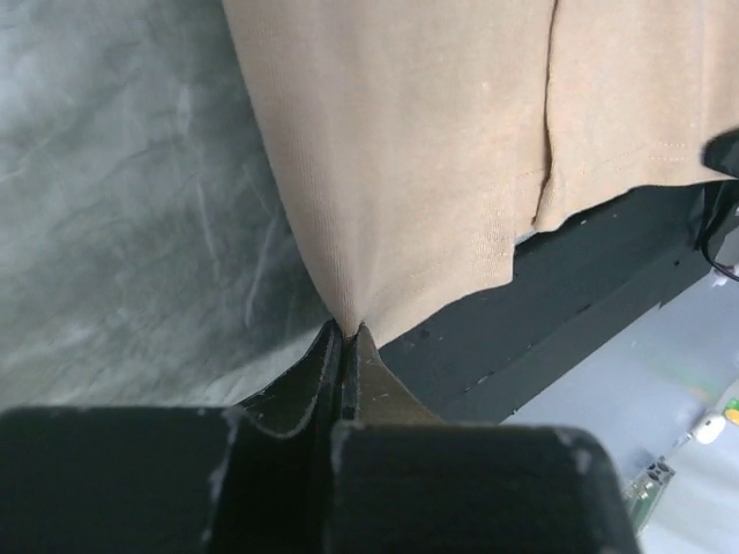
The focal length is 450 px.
Between pixel (291, 136) and pixel (159, 389), the lens is nearest to pixel (291, 136).
